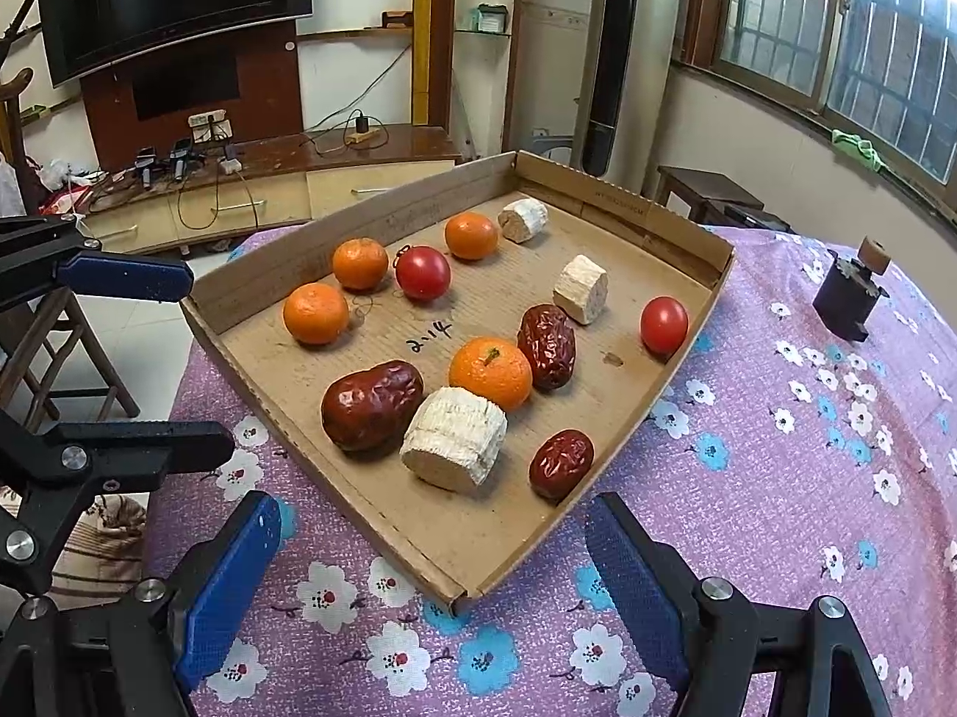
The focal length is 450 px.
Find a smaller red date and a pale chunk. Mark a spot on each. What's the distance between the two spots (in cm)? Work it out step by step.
Smaller red date: pixel (563, 460), depth ≈ 16.8 cm
Pale chunk: pixel (456, 430), depth ≈ 16.1 cm
Gap in the image plane ≈ 4.4 cm
Depth gap = 16.8 − 16.1 = 0.7 cm
Total distance = √(gap in the image plane² + depth gap²) = √(4.4² + 0.7²) = 4.5 cm
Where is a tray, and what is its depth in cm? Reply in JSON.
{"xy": [456, 543], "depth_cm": 16.4}
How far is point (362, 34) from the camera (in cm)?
151.9
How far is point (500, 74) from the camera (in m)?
1.654
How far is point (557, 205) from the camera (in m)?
0.354
